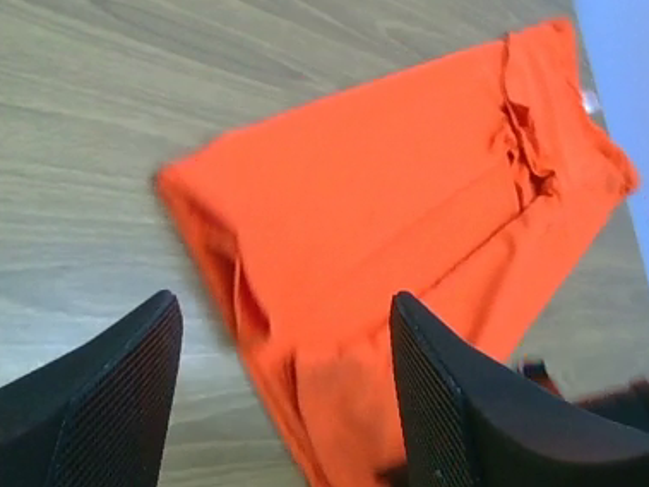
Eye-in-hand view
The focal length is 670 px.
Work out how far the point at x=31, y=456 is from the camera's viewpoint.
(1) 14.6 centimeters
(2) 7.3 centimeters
(2) 7.3 centimeters
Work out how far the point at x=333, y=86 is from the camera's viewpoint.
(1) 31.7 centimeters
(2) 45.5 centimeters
(2) 45.5 centimeters
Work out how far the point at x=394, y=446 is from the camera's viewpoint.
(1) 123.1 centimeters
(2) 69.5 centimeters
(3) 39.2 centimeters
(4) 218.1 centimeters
(3) 39.2 centimeters
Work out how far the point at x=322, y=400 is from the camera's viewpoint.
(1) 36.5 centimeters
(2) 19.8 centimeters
(1) 36.5 centimeters
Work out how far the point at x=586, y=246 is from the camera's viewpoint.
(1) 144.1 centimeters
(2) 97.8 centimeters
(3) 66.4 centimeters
(3) 66.4 centimeters
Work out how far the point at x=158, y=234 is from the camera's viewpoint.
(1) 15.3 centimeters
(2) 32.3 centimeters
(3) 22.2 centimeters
(2) 32.3 centimeters
